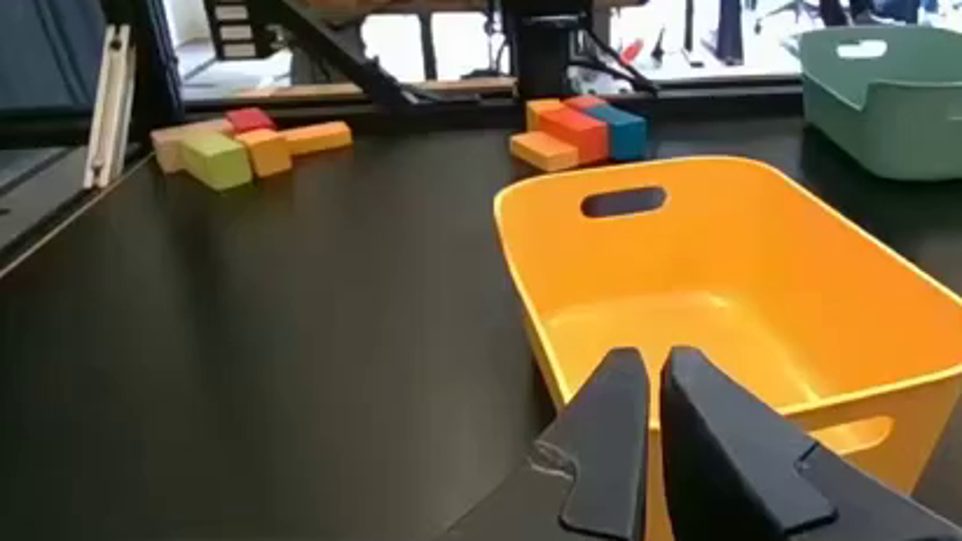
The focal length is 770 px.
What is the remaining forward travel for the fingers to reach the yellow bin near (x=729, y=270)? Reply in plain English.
The forward distance from the fingertips along the approach axis to the yellow bin near (x=729, y=270) is 29.8cm.
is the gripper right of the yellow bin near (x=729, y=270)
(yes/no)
no
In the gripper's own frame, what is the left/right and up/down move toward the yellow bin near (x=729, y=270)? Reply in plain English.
The sideways and vertical offset from the gripper's axis to the yellow bin near (x=729, y=270) is 6.1cm right and 9.6cm down.
